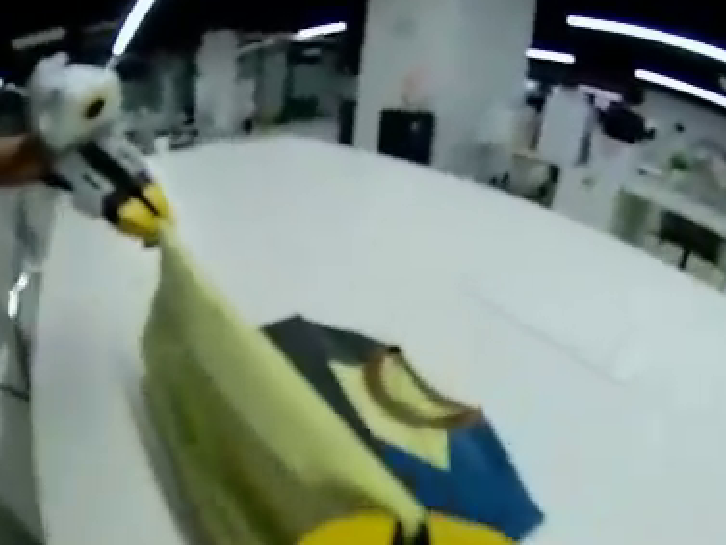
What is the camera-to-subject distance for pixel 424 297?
54.9 centimetres

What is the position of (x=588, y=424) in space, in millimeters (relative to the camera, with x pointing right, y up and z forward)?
(224, -148, 337)

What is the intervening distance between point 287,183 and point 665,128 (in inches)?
235.55

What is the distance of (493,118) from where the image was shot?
101.94 inches

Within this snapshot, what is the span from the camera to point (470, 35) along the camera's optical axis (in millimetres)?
2576

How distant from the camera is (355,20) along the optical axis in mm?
4580

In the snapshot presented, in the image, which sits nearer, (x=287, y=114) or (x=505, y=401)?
(x=505, y=401)

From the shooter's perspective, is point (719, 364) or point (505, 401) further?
point (719, 364)

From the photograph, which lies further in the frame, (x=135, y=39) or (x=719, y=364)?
(x=135, y=39)

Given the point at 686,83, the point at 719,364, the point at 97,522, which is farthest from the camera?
the point at 686,83

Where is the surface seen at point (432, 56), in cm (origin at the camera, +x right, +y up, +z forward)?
(46.2, 159.6, 262.5)

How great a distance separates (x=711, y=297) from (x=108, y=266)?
121.6 cm

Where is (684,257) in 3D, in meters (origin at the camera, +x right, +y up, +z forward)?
(2.481, 0.214, 2.423)

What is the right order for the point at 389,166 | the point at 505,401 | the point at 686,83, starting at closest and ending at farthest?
the point at 505,401, the point at 389,166, the point at 686,83

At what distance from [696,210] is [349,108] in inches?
118.48

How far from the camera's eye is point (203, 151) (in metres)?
1.62

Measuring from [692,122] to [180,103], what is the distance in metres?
7.27

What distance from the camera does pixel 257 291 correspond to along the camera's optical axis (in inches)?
21.19

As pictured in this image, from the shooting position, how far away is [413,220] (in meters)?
0.86

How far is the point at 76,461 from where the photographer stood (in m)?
0.26

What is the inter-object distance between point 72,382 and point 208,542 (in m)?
0.26

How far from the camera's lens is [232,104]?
542.9 centimetres

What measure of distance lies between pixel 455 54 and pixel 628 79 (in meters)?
3.39
